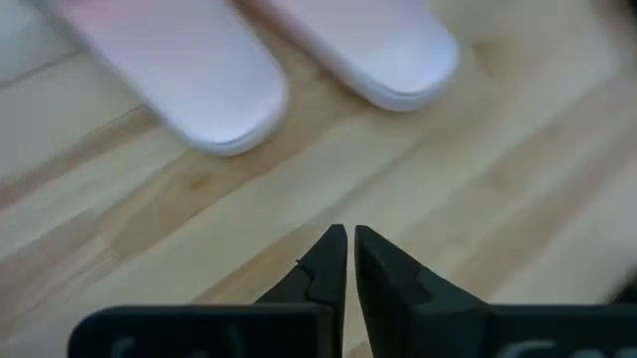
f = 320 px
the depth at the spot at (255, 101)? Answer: approx. 8.6 in
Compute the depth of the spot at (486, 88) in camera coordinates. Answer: approx. 12.0 in
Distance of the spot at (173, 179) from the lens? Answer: approx. 9.3 in
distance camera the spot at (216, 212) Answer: approx. 9.5 in
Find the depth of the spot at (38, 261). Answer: approx. 8.4 in
